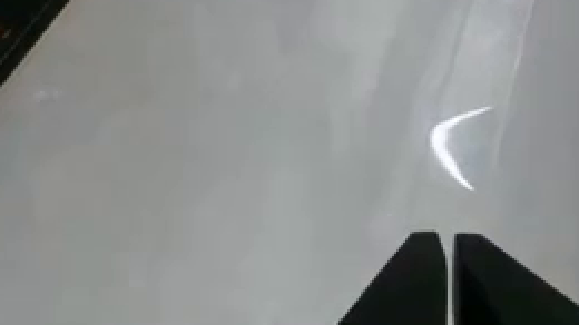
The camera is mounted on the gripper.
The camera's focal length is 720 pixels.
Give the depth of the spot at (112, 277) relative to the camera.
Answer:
362 millimeters
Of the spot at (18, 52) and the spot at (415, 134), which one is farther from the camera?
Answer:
The spot at (18, 52)
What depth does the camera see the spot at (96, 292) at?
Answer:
358 millimeters
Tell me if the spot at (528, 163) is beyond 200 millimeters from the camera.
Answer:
Yes
